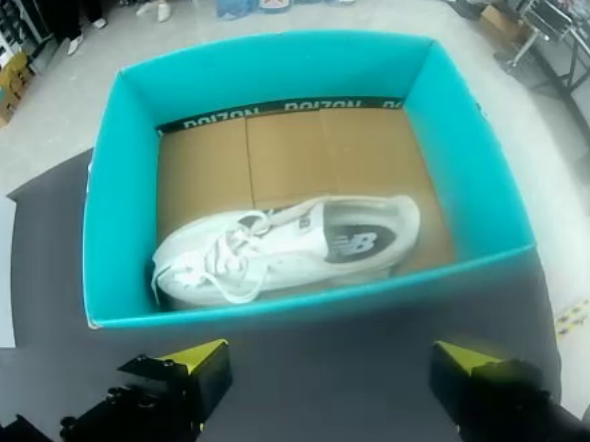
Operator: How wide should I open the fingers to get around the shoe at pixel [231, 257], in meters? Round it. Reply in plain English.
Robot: In reality, the shoe at pixel [231, 257] is 0.07 meters wide.
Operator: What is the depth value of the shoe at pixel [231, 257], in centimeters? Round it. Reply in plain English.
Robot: The depth of the shoe at pixel [231, 257] is 25 centimeters.
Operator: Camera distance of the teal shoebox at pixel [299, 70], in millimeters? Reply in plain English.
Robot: The z-distance from the camera to the teal shoebox at pixel [299, 70] is 309 millimeters.
